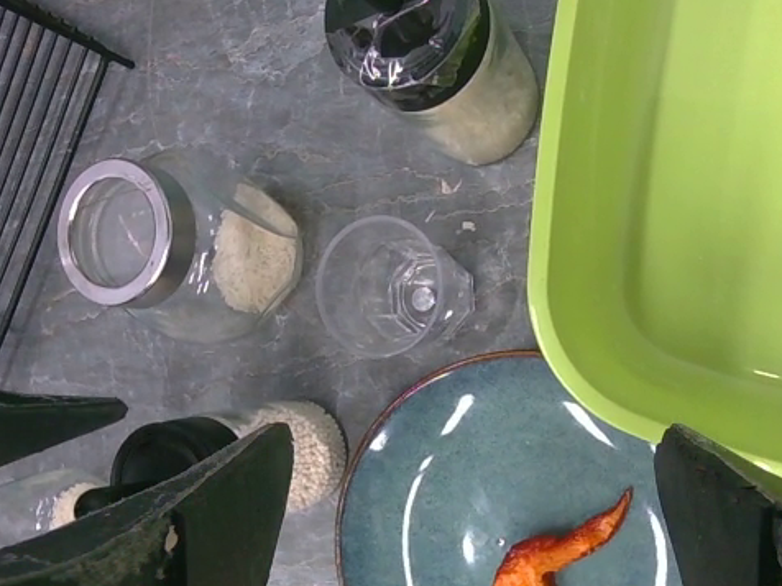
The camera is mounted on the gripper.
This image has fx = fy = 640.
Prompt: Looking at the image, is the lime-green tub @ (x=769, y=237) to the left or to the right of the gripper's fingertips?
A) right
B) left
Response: A)

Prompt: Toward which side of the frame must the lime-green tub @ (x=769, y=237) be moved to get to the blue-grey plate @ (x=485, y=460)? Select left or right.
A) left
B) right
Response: A)

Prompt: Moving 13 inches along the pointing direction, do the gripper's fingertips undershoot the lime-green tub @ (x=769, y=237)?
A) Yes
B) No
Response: B)

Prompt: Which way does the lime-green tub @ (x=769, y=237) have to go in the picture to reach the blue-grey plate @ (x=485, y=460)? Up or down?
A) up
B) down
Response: B)

